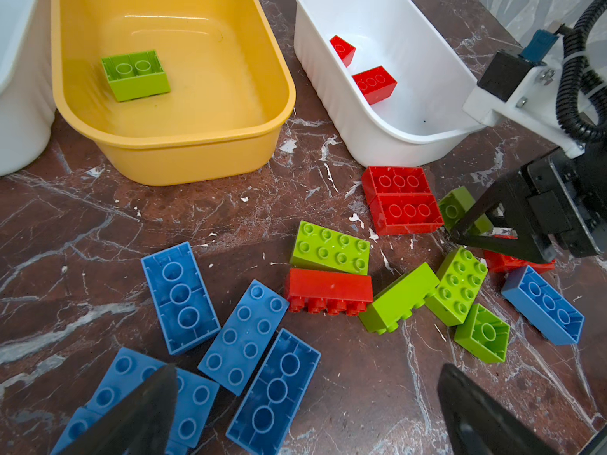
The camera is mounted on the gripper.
What is the forward (approach-axis) distance from the jaw tips to the red lego located at (337,292), in m?

Roughly 0.091 m.

Tell me how much farther the gripper must advance to line up with the blue brick located at (265,415). Use m.

Roughly 0.036 m.

Estimate the distance between the camera and the yellow tub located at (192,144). Use m.

Roughly 0.184 m.

Gripper-to-blue brick located at (265,415) alignment offset, please. Use m.

Left by 0.024 m, down by 0.079 m.

Sideways, where's the red lego located at (337,292) compared to the fingertips, in m?

Right by 0.024 m.

Operator question: is the yellow tub to the gripper's left in this view?

Yes.

From the gripper's perspective, how far above or below its aim is the yellow tub, in m?

Up by 0.056 m.

